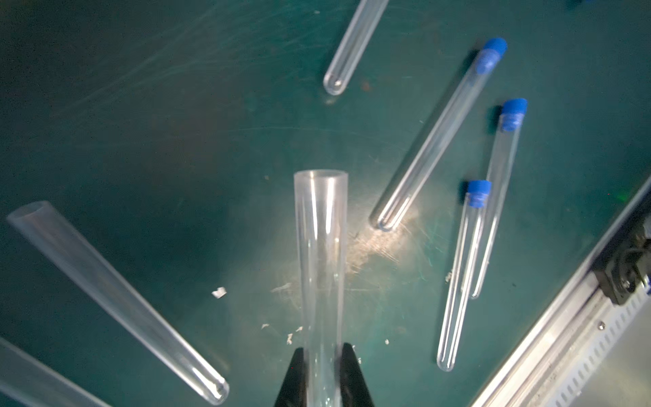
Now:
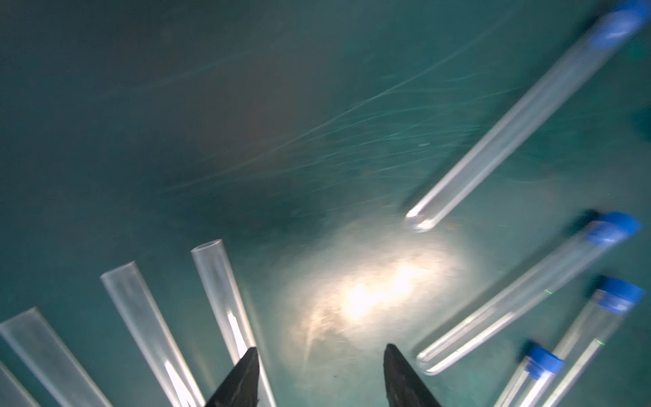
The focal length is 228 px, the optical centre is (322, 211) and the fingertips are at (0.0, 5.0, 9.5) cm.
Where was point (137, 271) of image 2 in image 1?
[52, 210]
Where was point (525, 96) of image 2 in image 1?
out of view
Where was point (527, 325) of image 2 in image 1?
[458, 167]
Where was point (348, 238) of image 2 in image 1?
[277, 120]
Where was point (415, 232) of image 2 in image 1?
[332, 96]
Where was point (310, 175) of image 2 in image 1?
[220, 62]
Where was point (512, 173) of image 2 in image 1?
[400, 26]
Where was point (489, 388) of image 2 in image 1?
[446, 235]
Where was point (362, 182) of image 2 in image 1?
[272, 60]
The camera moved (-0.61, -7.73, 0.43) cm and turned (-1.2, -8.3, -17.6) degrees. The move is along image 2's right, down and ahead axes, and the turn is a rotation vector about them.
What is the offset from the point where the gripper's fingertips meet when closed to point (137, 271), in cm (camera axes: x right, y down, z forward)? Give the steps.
Match in image 1: (52, 210)
Lens distortion: small
Corrected for the turn = (52, 210) rotated by (1.2, 8.3, 17.6) degrees = (130, 140)
Shift in y = 140 − 271 = -131 px
Pixels from centre = 140 − 211 = -71 px
Depth = (focal length × move down − pixels from centre × move ahead) / shift = (228 × (-7.73) − (-71) × 0.43) / (-131) = (-1762.44 − (-30.53)) / (-131) = -1731.91 / (-131) = 13.2 cm
Right of the camera ≈ -10.8 cm
Down from the camera ≈ 3.3 cm
Offset = (right, down, depth) − fingertips = (-10.8, 3.3, 13.2) − (0.0, 5.0, 9.5) = (-10.8, -1.7, 3.7) cm
If I closed now, would that point be between the fingertips? no
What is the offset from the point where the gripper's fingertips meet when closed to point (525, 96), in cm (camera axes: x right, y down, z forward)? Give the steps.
Match in image 1: out of view, so can't triangulate
Depth ≈ 13.2 cm
Right of the camera ≈ 11.8 cm
Down from the camera ≈ -6.2 cm
Offset = (right, down, depth) − fingertips = (11.8, -6.2, 13.2) − (0.0, 5.0, 9.5) = (11.8, -11.2, 3.7) cm
If I closed now, would that point be between the fingertips? no
